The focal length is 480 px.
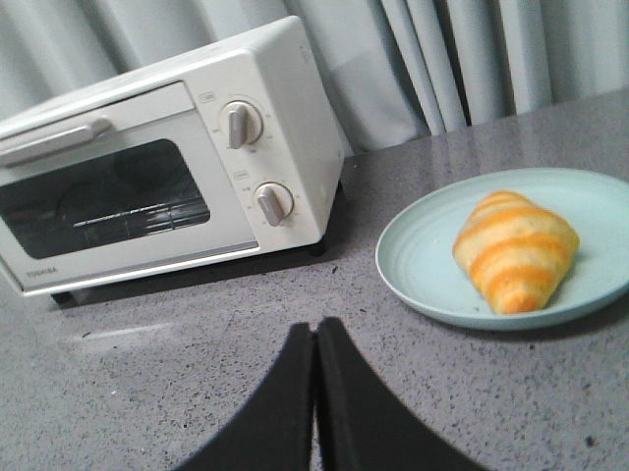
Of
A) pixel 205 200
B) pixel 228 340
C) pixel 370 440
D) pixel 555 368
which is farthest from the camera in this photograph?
pixel 205 200

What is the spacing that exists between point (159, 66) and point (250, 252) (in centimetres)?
24.4

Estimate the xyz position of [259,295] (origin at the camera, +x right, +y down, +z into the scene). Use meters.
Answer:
(-0.055, 0.067, 0.454)

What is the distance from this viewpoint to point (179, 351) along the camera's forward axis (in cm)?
41.5

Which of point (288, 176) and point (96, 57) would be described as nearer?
point (288, 176)

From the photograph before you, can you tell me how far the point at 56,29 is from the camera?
2.257 ft

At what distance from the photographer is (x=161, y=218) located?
47.6 cm

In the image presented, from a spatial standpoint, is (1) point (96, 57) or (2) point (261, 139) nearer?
(2) point (261, 139)

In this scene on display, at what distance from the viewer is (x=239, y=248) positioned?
468 mm

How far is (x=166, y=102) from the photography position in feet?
1.354

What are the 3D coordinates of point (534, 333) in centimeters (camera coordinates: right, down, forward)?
(13.7, 6.9, 30.9)

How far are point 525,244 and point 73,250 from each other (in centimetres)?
44.1

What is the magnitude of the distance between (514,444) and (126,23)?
0.689 meters

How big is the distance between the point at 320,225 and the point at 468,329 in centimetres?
17.3

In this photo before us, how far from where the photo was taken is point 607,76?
612mm

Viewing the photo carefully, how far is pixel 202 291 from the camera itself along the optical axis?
1.617ft

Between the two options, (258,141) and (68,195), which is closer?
(258,141)

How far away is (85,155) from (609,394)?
44.6 cm

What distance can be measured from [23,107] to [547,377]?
0.807m

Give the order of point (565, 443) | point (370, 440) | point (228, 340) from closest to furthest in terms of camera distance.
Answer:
point (370, 440), point (565, 443), point (228, 340)

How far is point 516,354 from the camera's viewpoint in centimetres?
29.9

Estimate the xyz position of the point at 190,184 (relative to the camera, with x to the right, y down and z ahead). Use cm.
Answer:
(-12.1, -3.8, 45.3)

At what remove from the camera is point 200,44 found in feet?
2.327
